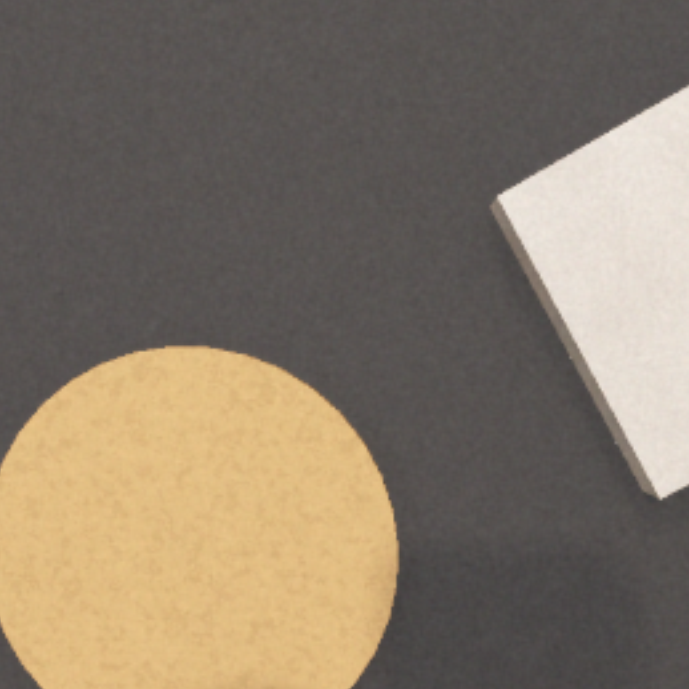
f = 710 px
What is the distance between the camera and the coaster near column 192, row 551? Close to 15.0 cm.
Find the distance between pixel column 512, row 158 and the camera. That's 15.4 cm.
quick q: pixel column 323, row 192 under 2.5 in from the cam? No
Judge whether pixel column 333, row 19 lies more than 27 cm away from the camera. No
